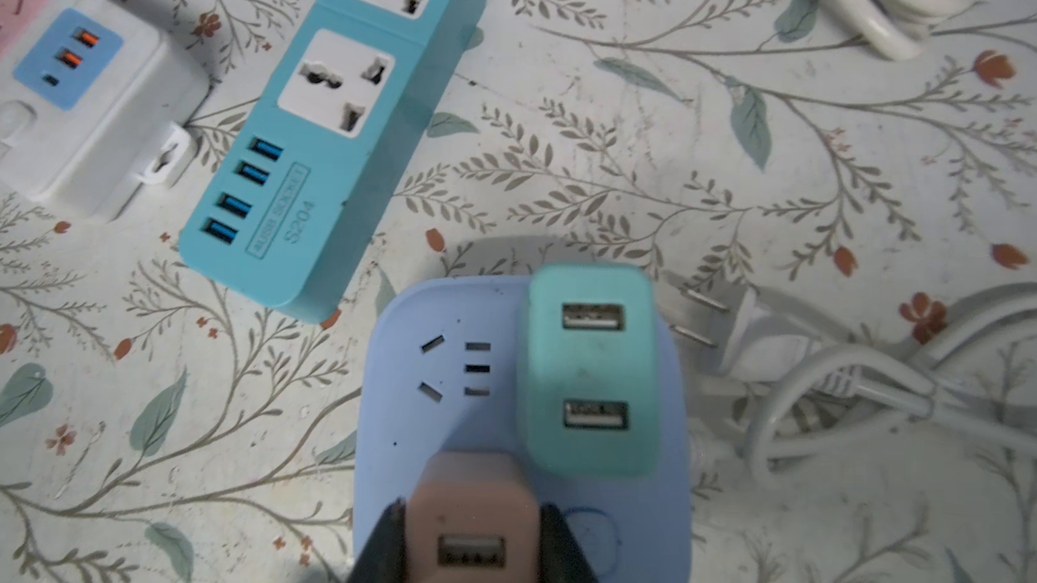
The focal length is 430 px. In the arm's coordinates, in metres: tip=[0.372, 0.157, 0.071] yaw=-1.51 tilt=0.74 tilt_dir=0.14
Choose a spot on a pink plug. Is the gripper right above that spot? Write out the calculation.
Pink plug: at (469, 545)
Where the gripper would land: (468, 528)
Error right in the image ~ 0.002 m
Error up in the image ~ 0.001 m
Image right, in the arm's axes = (cos(yaw), sin(yaw)) = (cos(-1.51), sin(-1.51)) = (0.061, -0.998)
Image up, in the arm's axes = (-sin(yaw), cos(yaw)) = (0.998, 0.061)
Move = error right * image right + error up * image up = 0.002 * (0.061, -0.998) + 0.001 * (0.998, 0.061) = (0.001, -0.002) m
Target = tip + move = (0.372, 0.157) + (0.001, -0.002) = (0.373, 0.155) m
Length of the move = sqrt(0.001**2 + (-0.002)**2) = 0.002 m
Lined up (within 0.02 m)? 0.002 < 0.02, so yes
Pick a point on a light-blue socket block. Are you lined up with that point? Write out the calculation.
Light-blue socket block: at (453, 374)
Where the gripper would land: (468, 528)
Error right in the image ~ -0.006 m
Error up in the image ~ 0.033 m
Image right, in the arm's axes = (cos(yaw), sin(yaw)) = (cos(-1.51), sin(-1.51)) = (0.061, -0.998)
Image up, in the arm's axes = (-sin(yaw), cos(yaw)) = (0.998, 0.061)
Move = error right * image right + error up * image up = -0.006 * (0.061, -0.998) + 0.033 * (0.998, 0.061) = (0.033, 0.008) m
Target = tip + move = (0.372, 0.157) + (0.033, 0.008) = (0.405, 0.165) m
Length of the move = sqrt(0.033**2 + 0.008**2) = 0.034 m
Lined up (within 0.02 m)? 0.034 >= 0.02, so no
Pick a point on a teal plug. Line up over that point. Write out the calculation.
Teal plug: at (590, 374)
Where the gripper would land: (468, 528)
Error right in the image ~ 0.026 m
Error up in the image ~ 0.029 m
Image right, in the arm's axes = (cos(yaw), sin(yaw)) = (cos(-1.51), sin(-1.51)) = (0.061, -0.998)
Image up, in the arm's axes = (-sin(yaw), cos(yaw)) = (0.998, 0.061)
Move = error right * image right + error up * image up = 0.026 * (0.061, -0.998) + 0.029 * (0.998, 0.061) = (0.031, -0.024) m
Target = tip + move = (0.372, 0.157) + (0.031, -0.024) = (0.403, 0.133) m
Length of the move = sqrt(0.031**2 + (-0.024)**2) = 0.039 m
Lined up to begin with (within 0.02 m)? 0.039 >= 0.02, so no
